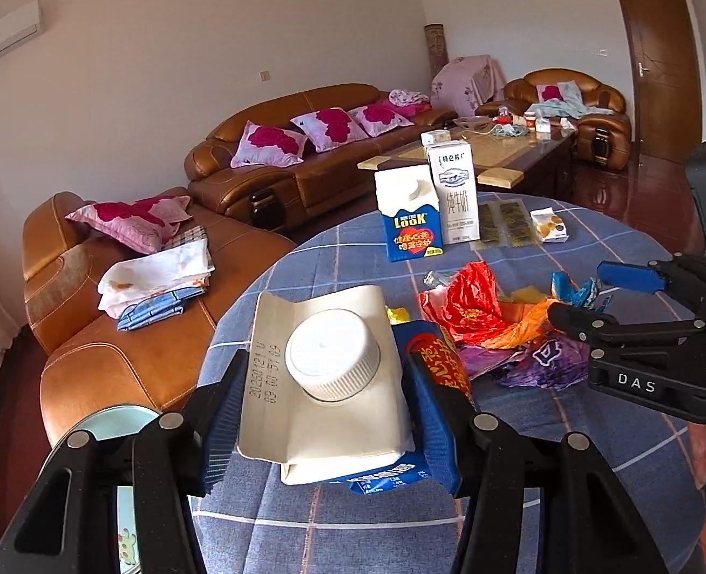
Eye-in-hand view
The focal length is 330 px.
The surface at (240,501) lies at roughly 19 cm from the camera.
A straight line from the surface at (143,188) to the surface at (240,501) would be 260 cm long.
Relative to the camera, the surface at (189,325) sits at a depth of 81 cm.
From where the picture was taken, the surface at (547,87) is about 243 cm away.
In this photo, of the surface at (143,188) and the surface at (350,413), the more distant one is the surface at (143,188).
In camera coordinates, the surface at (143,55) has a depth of 170 cm.
